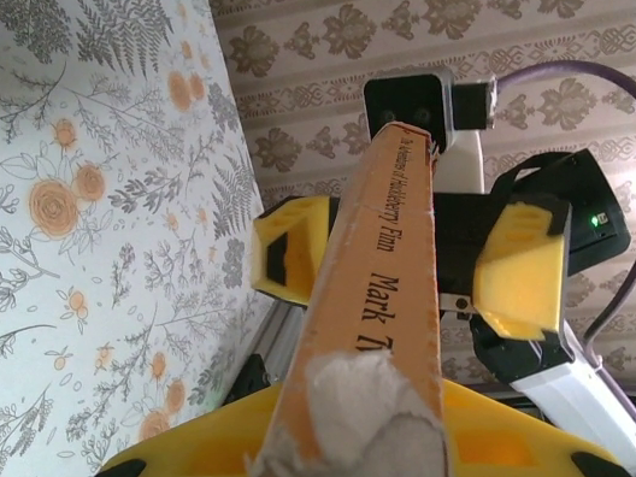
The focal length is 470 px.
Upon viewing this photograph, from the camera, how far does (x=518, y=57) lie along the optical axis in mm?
585

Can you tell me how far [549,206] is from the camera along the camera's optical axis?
7.60 inches

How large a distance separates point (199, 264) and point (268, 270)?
1.058 ft

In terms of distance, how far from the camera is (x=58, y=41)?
345mm

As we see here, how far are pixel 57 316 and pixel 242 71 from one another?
0.456m

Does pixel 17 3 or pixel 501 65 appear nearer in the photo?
pixel 17 3

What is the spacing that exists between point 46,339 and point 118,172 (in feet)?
0.474

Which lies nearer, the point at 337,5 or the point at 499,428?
the point at 499,428

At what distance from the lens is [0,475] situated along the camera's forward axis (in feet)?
0.892

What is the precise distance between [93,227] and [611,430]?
0.448 metres

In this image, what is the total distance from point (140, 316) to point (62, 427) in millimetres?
104

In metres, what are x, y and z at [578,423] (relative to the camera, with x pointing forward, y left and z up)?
(0.380, -0.219, -0.155)

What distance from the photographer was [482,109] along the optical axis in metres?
0.224

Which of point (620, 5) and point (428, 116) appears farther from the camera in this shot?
point (620, 5)

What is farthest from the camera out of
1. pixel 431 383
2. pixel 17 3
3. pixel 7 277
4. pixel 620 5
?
pixel 620 5

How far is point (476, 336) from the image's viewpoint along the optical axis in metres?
0.322

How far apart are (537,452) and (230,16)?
2.239ft

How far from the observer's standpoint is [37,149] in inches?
12.52

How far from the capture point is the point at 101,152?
37.5 cm

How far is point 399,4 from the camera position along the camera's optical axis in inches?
23.13

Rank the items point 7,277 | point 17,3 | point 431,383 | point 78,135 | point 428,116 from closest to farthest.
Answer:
1. point 431,383
2. point 428,116
3. point 7,277
4. point 17,3
5. point 78,135

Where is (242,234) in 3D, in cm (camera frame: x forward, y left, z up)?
(60.5, 9.5, 0.5)

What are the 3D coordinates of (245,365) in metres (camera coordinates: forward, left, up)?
(0.569, 0.086, -0.152)
